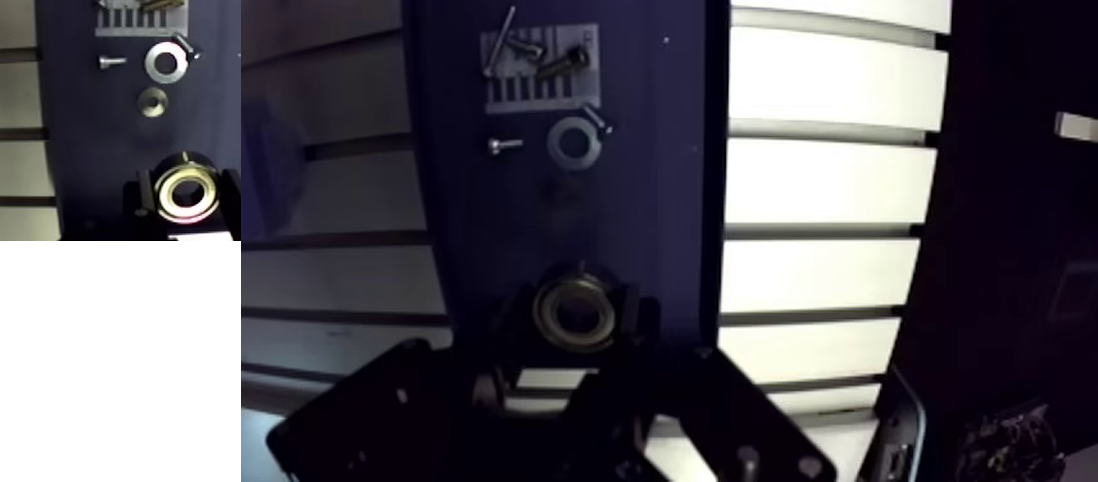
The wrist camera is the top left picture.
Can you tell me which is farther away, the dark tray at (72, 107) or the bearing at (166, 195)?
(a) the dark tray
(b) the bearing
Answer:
a
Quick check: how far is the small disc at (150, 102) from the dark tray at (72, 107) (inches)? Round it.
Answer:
2 inches
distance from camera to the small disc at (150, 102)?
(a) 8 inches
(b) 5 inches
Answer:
a
